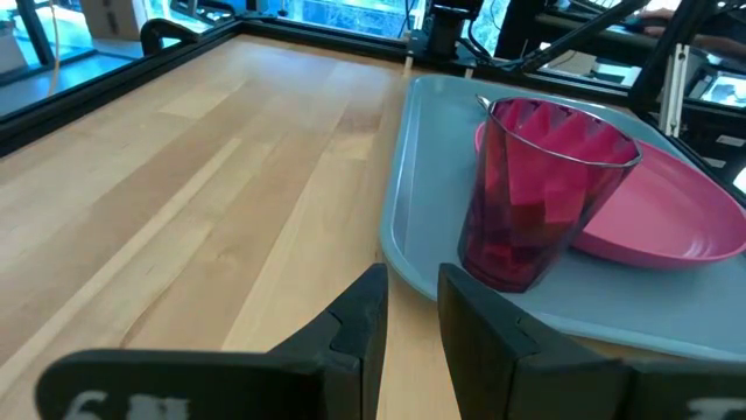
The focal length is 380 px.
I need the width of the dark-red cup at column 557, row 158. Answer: Side to side, the width of the dark-red cup at column 557, row 158 is about 8.1 cm.
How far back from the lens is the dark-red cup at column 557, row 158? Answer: The distance between the lens and the dark-red cup at column 557, row 158 is 20.2 cm.
